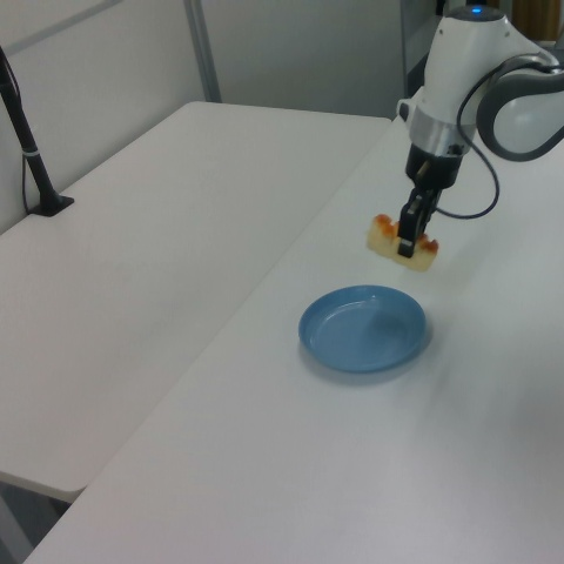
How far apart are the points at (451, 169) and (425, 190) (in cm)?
4.6
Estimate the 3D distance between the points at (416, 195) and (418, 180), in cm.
2.4
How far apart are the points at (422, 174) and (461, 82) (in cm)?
14.2
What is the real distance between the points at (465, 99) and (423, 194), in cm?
14.9
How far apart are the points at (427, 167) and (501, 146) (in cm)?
15.2
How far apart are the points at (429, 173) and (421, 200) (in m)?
0.043
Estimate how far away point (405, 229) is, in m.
1.025
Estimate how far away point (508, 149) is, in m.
0.838
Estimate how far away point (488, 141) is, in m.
0.853
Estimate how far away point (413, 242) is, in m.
1.054
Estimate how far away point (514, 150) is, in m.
0.836
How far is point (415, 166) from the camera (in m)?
0.980
